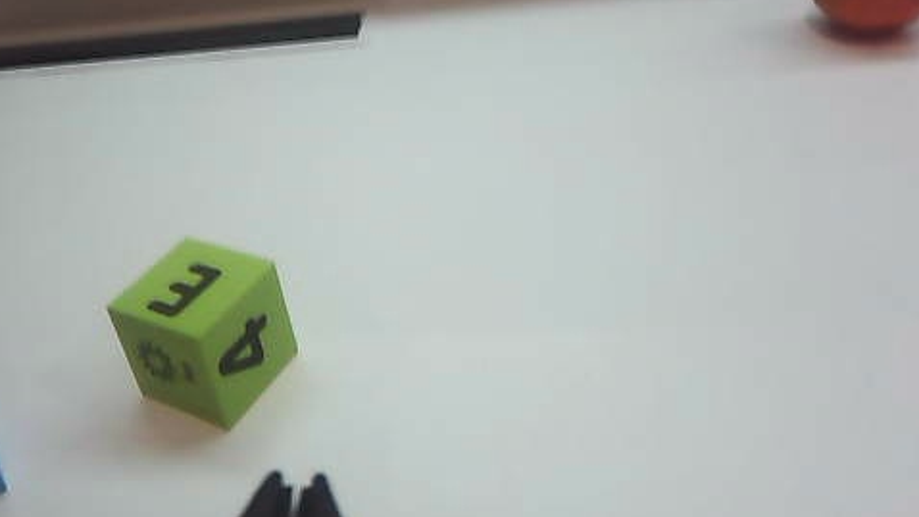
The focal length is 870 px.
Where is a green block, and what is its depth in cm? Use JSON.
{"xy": [204, 327], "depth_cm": 33.7}
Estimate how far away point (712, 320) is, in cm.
36.9
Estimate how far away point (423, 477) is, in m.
0.323
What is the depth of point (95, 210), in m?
0.523
